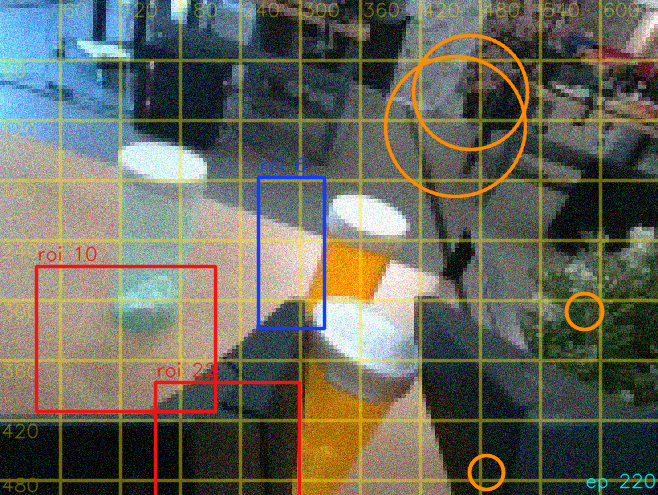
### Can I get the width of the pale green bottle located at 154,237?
1 inch.

